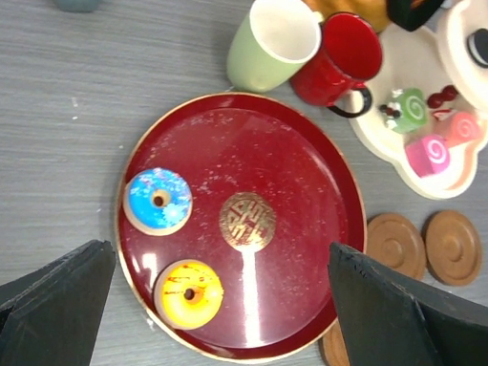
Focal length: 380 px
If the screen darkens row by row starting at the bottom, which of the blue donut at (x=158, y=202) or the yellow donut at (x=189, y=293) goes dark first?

the yellow donut

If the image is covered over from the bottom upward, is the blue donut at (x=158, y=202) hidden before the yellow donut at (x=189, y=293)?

no

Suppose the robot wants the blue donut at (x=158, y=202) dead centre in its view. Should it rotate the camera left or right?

left

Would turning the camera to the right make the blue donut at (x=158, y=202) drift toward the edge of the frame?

yes

